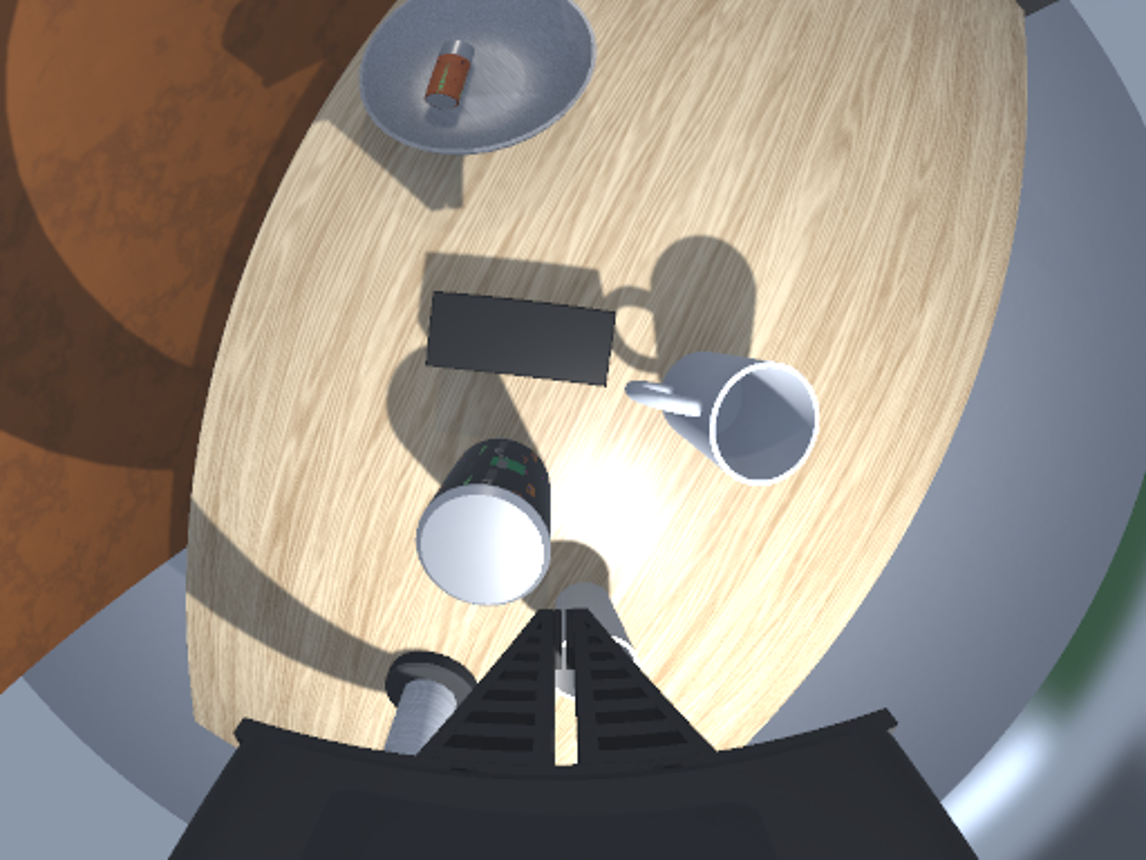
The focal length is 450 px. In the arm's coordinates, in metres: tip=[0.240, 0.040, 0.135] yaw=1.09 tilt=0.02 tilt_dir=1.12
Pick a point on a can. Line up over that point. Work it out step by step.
Can: at (489, 525)
Where the gripper would land: (554, 445)
Error right in the image ≈ -0.035 m
Error up in the image ≈ -0.014 m
Image right, in the arm's axes = (cos(yaw), sin(yaw)) = (cos(1.09), sin(1.09)) = (0.462, 0.887)
Image up, in the arm's axes = (-sin(yaw), cos(yaw)) = (-0.887, 0.462)
Move = error right × image right + error up × image up = -0.035 × (0.462, 0.887) + (-0.014) × (-0.887, 0.462) = (-0.004, -0.038) m
Goal = tip + move = (0.240, 0.040) + (-0.004, -0.038) = (0.236, 0.002) m
Length of the move = √((-0.004)² + (-0.038)²) = 0.038 m
Lined up before moving (within 0.02 m)? 0.038 ≥ 0.02, so no
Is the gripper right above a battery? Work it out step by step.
Battery: at (448, 75)
Where the gripper would land: (554, 445)
Error right in the image ≈ -0.073 m
Error up in the image ≈ 0.273 m
Image right, in the arm's axes = (cos(yaw), sin(yaw)) = (cos(1.09), sin(1.09)) = (0.462, 0.887)
Image up, in the arm's axes = (-sin(yaw), cos(yaw)) = (-0.887, 0.462)
Move = error right × image right + error up × image up = -0.073 × (0.462, 0.887) + 0.273 × (-0.887, 0.462) = (-0.276, 0.061) m
Goal = tip + move = (0.240, 0.040) + (-0.276, 0.061) = (-0.036, 0.101) m
Length of the move = √((-0.276)² + 0.061²) = 0.283 m
Lined up (within 0.02 m)? 0.283 ≥ 0.02, so no
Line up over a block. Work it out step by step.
Block: at (520, 337)
Where the gripper would land: (554, 445)
Error right in the image ≈ -0.019 m
Error up in the image ≈ 0.080 m
Image right, in the arm's axes = (cos(yaw), sin(yaw)) = (cos(1.09), sin(1.09)) = (0.462, 0.887)
Image up, in the arm's axes = (-sin(yaw), cos(yaw)) = (-0.887, 0.462)
Move = error right × image right + error up × image up = -0.019 × (0.462, 0.887) + 0.080 × (-0.887, 0.462) = (-0.080, 0.020) m
Goal = tip + move = (0.240, 0.040) + (-0.080, 0.020) = (0.160, 0.060) m
Length of the move = √((-0.080)² + 0.020²) = 0.082 m
Lined up before moving (within 0.02 m)? 0.082 ≥ 0.02, so no
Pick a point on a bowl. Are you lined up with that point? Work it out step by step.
Bowl: at (502, 77)
Where the gripper would land: (554, 445)
Error right in the image ≈ -0.037 m
Error up in the image ≈ 0.284 m
Image right, in the arm's axes = (cos(yaw), sin(yaw)) = (cos(1.09), sin(1.09)) = (0.462, 0.887)
Image up, in the arm's axes = (-sin(yaw), cos(yaw)) = (-0.887, 0.462)
Move = error right × image right + error up × image up = -0.037 × (0.462, 0.887) + 0.284 × (-0.887, 0.462) = (-0.269, 0.098) m
Goal = tip + move = (0.240, 0.040) + (-0.269, 0.098) = (-0.029, 0.138) m
Length of the move = √((-0.269)² + 0.098²) = 0.286 m
Lined up (within 0.02 m)? 0.286 ≥ 0.02, so no
